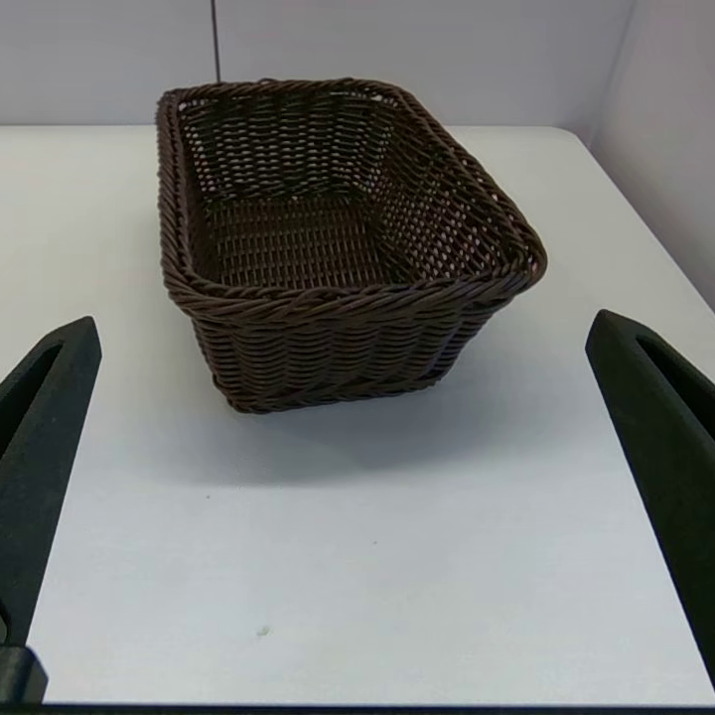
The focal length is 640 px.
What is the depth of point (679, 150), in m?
0.52
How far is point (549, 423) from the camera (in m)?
0.35
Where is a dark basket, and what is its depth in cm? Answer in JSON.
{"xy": [350, 244], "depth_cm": 48.8}
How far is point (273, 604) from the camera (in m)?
0.28
